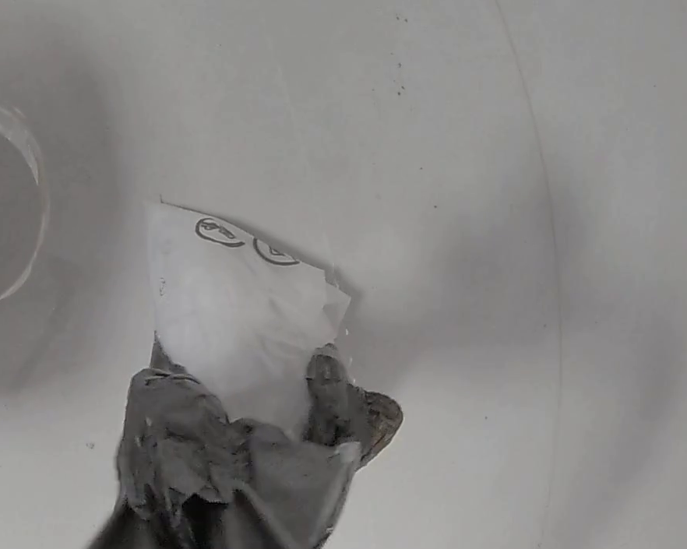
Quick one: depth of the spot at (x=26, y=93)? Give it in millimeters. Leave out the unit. 162
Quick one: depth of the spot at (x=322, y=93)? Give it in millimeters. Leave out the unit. 223
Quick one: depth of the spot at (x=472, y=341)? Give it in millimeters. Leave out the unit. 282
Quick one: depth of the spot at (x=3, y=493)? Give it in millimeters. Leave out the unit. 183
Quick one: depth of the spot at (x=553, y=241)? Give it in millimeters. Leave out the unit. 296
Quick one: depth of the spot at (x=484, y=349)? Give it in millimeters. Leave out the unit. 287
